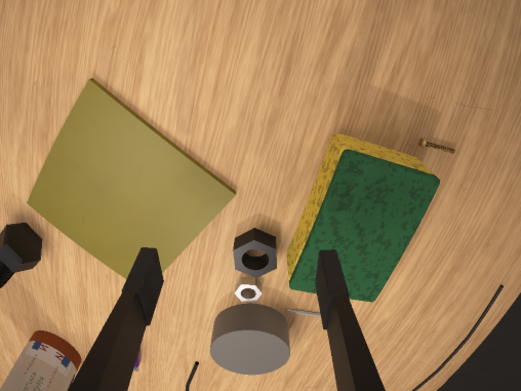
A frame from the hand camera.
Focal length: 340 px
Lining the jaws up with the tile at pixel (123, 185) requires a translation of 7.2 cm left and 1.1 cm up.
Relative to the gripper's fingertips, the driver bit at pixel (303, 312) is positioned 4.1 cm right, 9.3 cm down and 5.5 cm forward.
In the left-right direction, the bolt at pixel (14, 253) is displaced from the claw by 15.7 cm left.
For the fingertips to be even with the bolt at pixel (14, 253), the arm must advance 3.1 cm.
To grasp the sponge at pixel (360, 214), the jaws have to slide right.
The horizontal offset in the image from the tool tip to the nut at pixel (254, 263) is 0.6 cm right.
